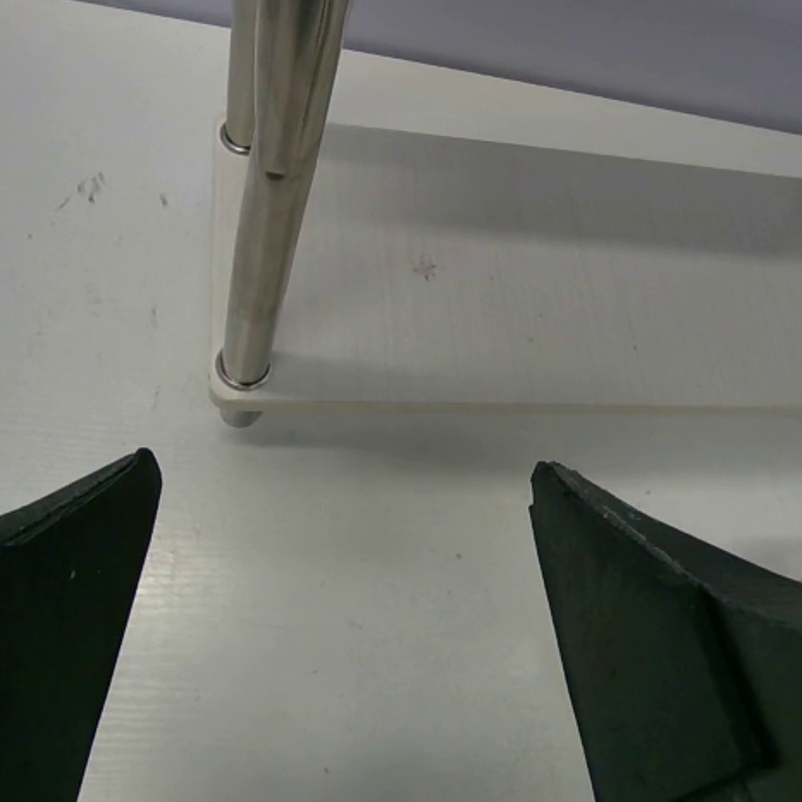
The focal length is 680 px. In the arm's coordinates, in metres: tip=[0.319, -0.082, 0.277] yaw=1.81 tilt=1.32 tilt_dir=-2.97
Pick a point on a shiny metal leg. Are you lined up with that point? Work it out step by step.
Shiny metal leg: pixel (305, 9)
Going straight down, the gripper lands at: (247, 610)
Offset right in the picture: about -0.019 m (measured in the arm's xy plane; from this camera angle, the point appears right of the landing spot)
Offset up in the picture: about 0.104 m
Picture right, in the arm's axes = (cos(yaw), sin(yaw)) = (cos(1.81), sin(1.81)) = (-0.237, 0.972)
Picture up, in the arm's axes = (-sin(yaw), cos(yaw)) = (-0.972, -0.237)
Move = offset right * picture right + offset up * picture up = -0.019 * (-0.237, 0.972) + 0.104 * (-0.972, -0.237) = (-0.097, -0.043) m
Goal = tip + move = (0.319, -0.082) + (-0.097, -0.043) = (0.222, -0.125) m
Length of the move = sqrt((-0.097)^2 + (-0.043)^2) = 0.106 m
Lined up (within 0.02 m)? 0.106 >= 0.02, so no
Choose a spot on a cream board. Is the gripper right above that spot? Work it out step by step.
Cream board: pixel (472, 276)
Going straight down, the gripper lands at: (247, 610)
Offset right in the picture: about 0.116 m
Offset up in the picture: about 0.198 m
Picture right, in the arm's axes = (cos(yaw), sin(yaw)) = (cos(1.81), sin(1.81)) = (-0.237, 0.972)
Picture up, in the arm's axes = (-sin(yaw), cos(yaw)) = (-0.972, -0.237)
Move = offset right * picture right + offset up * picture up = 0.116 * (-0.237, 0.972) + 0.198 * (-0.972, -0.237) = (-0.220, 0.066) m
Goal = tip + move = (0.319, -0.082) + (-0.220, 0.066) = (0.099, -0.016) m
Length of the move = sqrt((-0.220)^2 + 0.066^2) = 0.230 m
Lined up (within 0.02 m)? 0.230 >= 0.02, so no
